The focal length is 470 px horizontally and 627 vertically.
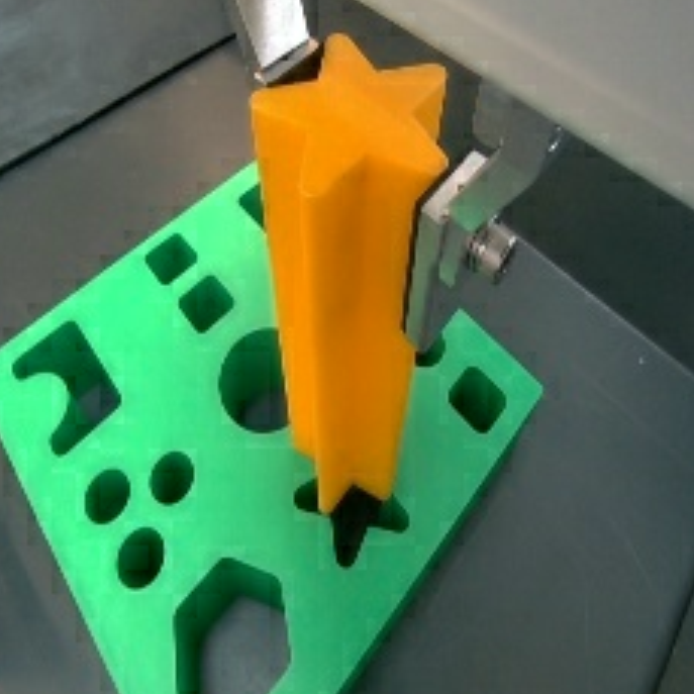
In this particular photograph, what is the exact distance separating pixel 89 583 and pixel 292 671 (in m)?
0.097

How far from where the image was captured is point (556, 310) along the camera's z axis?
360 millimetres

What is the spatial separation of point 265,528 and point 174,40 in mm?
413

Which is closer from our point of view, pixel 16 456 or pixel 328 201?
pixel 328 201

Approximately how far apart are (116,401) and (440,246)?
0.263 m

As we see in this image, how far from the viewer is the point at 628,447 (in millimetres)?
311

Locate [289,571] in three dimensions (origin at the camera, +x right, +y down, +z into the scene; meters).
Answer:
(-0.027, 0.078, 0.217)

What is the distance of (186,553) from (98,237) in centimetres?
24.1

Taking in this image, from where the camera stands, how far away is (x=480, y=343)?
281mm

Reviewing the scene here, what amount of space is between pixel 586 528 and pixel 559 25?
269mm

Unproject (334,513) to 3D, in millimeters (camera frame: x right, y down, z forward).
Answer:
(-6, 61, 231)

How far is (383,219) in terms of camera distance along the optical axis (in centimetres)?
12.6

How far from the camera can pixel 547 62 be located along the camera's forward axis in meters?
0.074

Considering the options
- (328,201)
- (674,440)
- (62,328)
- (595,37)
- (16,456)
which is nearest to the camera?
(595,37)

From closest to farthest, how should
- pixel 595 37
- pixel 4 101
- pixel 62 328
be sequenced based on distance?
1. pixel 595 37
2. pixel 62 328
3. pixel 4 101

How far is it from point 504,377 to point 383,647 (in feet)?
0.425

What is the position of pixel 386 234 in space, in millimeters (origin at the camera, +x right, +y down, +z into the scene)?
(11, -23, 128)

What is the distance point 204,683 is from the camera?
23.8cm

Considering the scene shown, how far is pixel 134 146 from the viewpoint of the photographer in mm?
424

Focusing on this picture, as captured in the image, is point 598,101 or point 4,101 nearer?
point 598,101

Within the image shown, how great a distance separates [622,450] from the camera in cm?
31.0

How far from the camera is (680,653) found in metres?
0.247

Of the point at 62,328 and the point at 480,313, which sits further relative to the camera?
the point at 480,313
